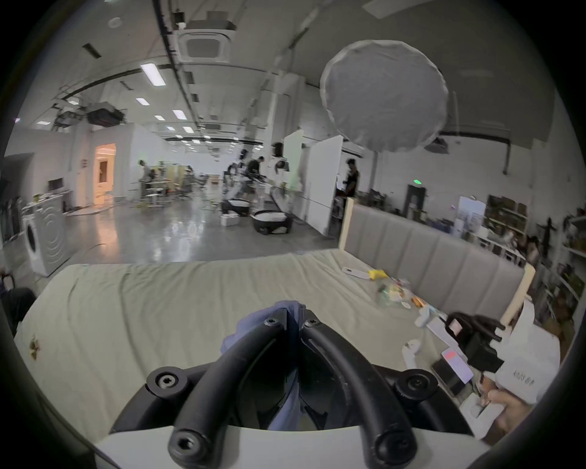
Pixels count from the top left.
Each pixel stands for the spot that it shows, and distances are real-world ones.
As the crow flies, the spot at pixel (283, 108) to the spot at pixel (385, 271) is 6.2 m.
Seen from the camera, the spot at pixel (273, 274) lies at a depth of 0.8 m.
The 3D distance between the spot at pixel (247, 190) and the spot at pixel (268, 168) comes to 1.5 m.
